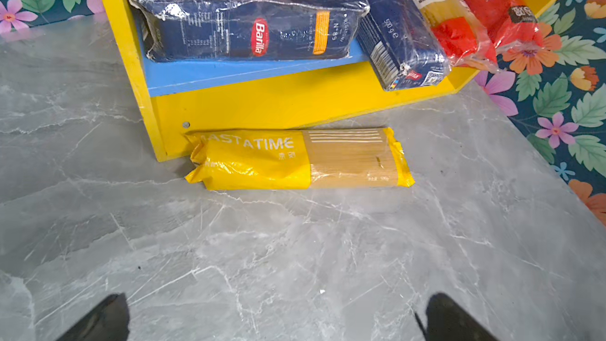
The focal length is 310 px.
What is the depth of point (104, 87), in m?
0.43
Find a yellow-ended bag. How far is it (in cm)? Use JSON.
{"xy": [241, 159], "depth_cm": 36.5}
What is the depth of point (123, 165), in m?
0.38
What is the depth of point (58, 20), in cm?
48.4
